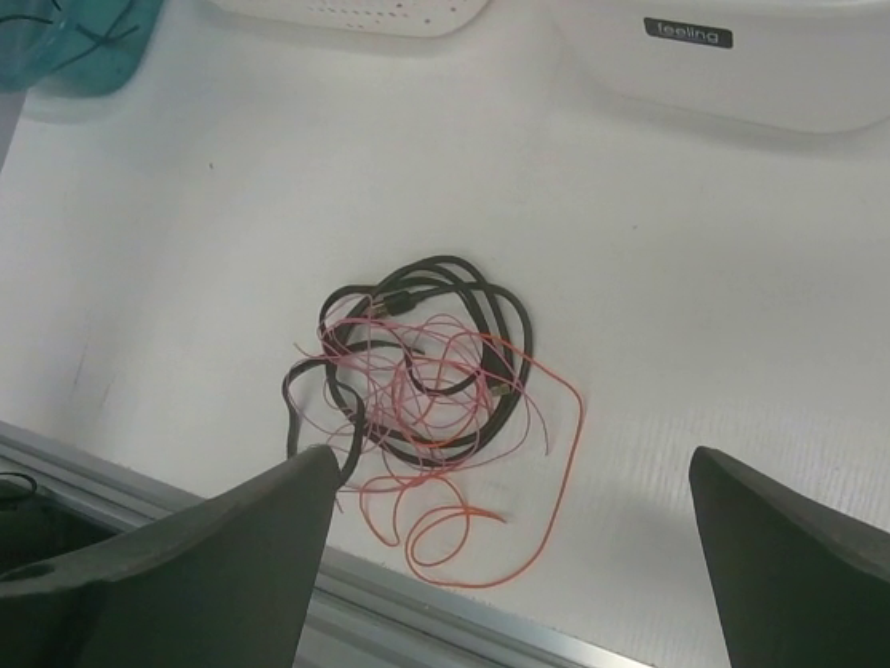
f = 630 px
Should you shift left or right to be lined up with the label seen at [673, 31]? Right.
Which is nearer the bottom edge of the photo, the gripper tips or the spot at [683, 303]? The gripper tips.
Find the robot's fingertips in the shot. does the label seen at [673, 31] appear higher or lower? Higher.
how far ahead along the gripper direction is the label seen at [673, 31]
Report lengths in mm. ~257 mm.
